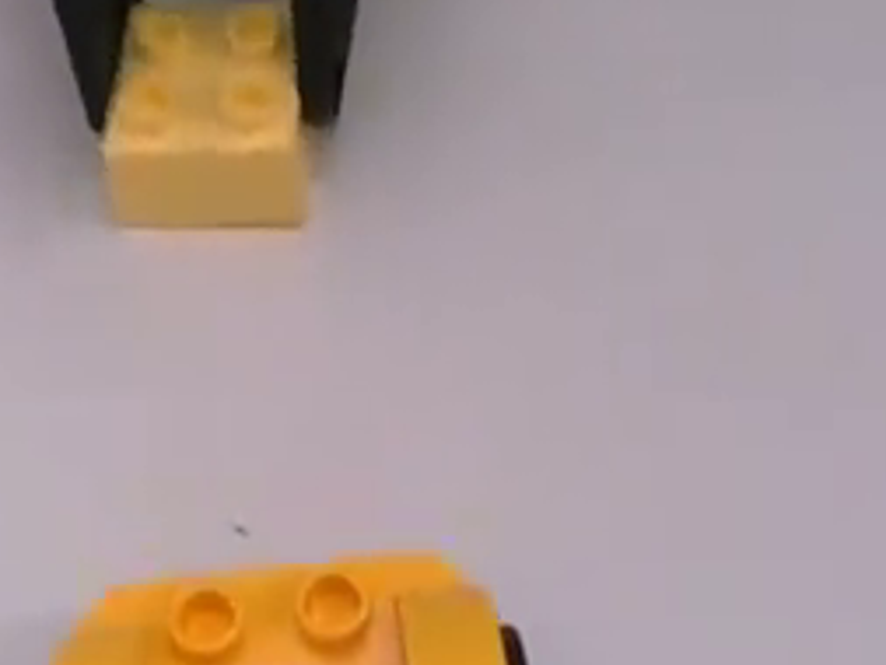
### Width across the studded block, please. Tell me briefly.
It's about 1.2 in across.

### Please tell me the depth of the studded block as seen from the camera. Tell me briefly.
It's roughly 9.1 in from the lens.

